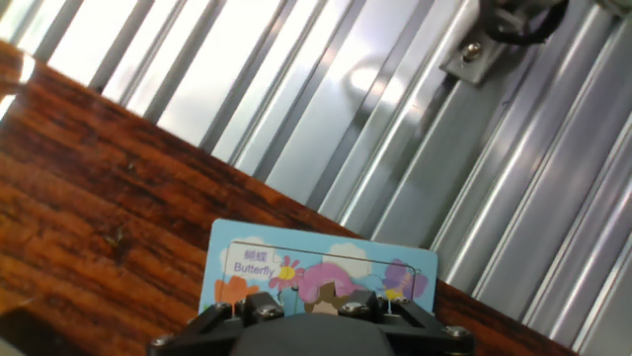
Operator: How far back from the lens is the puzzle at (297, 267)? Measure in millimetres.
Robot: 287 mm from the camera.
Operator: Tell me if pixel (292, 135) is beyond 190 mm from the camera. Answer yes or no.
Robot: yes
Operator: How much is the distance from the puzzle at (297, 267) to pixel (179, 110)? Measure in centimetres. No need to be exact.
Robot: About 13 cm apart.
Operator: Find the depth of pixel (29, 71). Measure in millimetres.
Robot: About 287 mm.
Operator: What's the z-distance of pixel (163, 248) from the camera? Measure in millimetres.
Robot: Looks like 288 mm.
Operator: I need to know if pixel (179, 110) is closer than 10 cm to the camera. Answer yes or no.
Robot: no
